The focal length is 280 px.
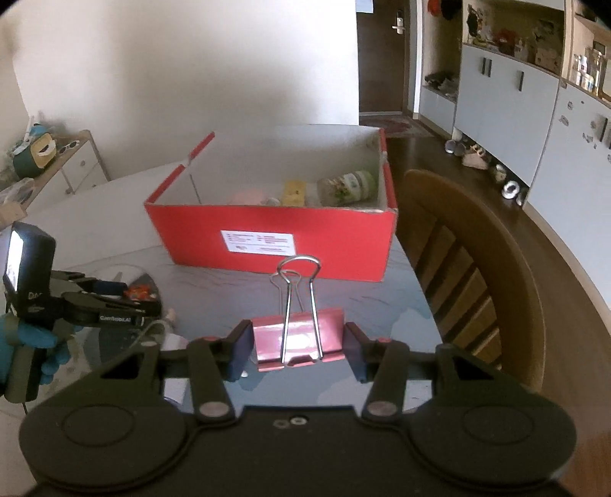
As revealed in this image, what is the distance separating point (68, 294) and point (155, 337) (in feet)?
0.360

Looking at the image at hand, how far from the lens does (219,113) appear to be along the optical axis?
1.104 meters

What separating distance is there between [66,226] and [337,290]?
62.1 cm

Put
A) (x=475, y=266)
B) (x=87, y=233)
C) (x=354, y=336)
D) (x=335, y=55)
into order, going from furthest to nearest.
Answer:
(x=335, y=55)
(x=87, y=233)
(x=475, y=266)
(x=354, y=336)

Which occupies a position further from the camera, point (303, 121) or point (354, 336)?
point (303, 121)

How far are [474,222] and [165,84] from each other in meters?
1.233

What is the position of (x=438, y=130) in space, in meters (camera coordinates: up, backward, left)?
(1.253, -2.292, -1.338)

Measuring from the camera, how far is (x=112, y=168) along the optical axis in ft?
3.793

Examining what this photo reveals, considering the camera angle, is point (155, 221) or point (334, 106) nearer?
point (155, 221)

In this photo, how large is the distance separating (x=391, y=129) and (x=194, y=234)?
2.632 m

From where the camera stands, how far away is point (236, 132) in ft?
1.385

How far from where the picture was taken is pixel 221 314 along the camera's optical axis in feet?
1.025

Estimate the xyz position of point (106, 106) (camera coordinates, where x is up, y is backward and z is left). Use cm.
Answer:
(70.2, -92.9, 88.1)

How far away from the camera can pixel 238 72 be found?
3.231 feet

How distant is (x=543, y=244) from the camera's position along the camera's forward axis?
1.287 m

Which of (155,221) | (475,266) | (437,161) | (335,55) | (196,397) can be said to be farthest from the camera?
(437,161)

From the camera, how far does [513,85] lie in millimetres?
1193

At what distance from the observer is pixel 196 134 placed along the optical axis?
1.155m

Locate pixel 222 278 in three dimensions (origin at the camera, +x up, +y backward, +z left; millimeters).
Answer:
(-22, -350, 98)

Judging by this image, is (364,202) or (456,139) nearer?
(364,202)

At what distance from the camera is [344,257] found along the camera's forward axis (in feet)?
0.976

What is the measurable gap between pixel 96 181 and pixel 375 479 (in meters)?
1.469

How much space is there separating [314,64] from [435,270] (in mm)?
1013
